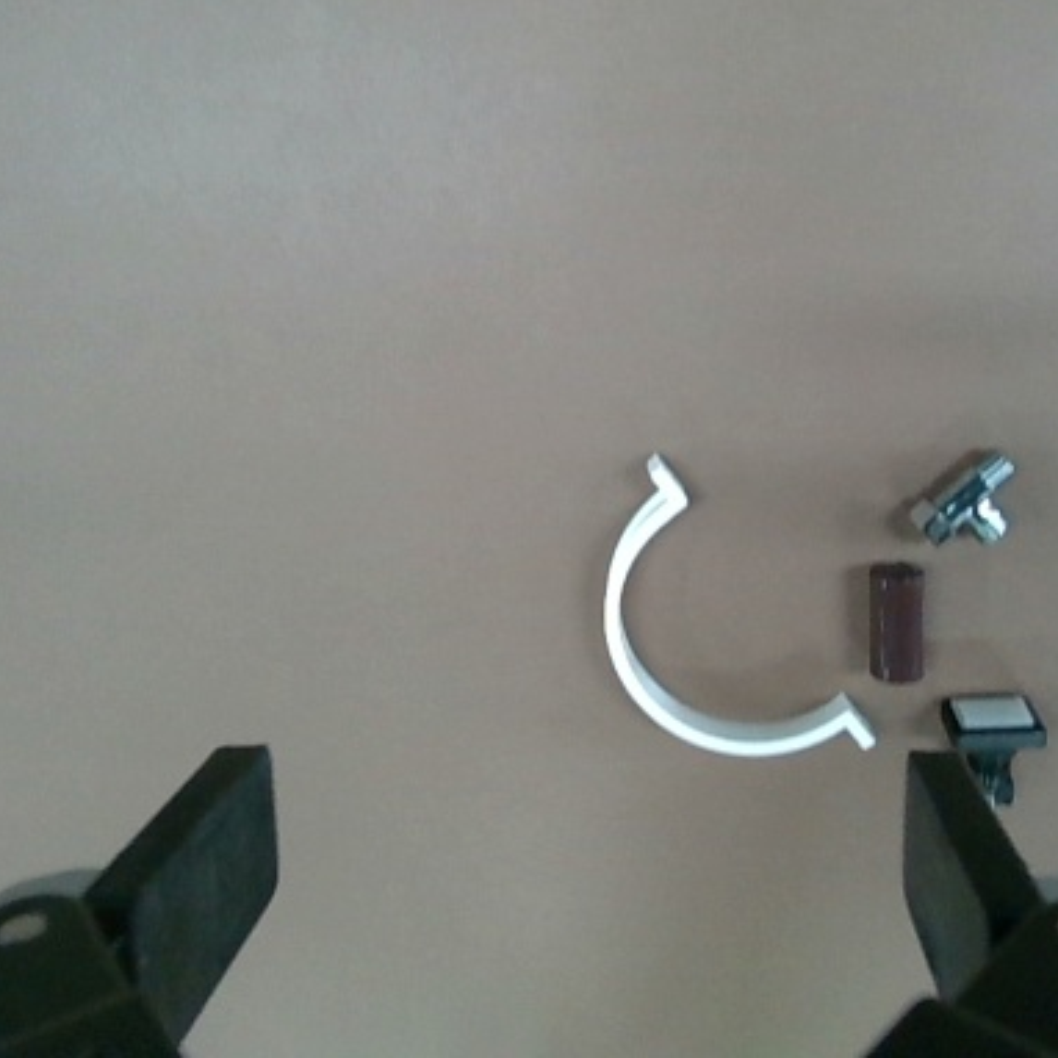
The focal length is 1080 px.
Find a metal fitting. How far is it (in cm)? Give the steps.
Position in the image: (965, 505)
Edge pixels: (954, 480), (996, 542)
Span in pixels = sqrt((996 - 954)^2 + (542 - 480)^2) = 75 px
Actual span: about 4.1 cm
Distance = focal length * actual span / span in pixels = 1080 * 4.1 / 75 = 59.0 cm
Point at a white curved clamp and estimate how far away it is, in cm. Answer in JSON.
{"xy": [835, 718], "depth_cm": 59.4}
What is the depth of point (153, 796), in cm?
62.3
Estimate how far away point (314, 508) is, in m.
0.59
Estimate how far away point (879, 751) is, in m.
0.62
